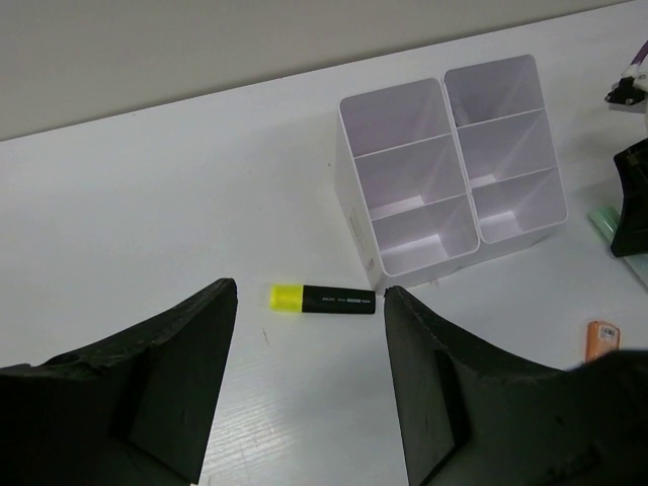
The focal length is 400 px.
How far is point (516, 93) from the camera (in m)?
0.390
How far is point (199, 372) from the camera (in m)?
0.108
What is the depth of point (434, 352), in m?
0.081
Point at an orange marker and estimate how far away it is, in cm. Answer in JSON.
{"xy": [603, 334], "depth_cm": 38.8}
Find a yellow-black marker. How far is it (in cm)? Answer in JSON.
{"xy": [287, 298], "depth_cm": 39.1}
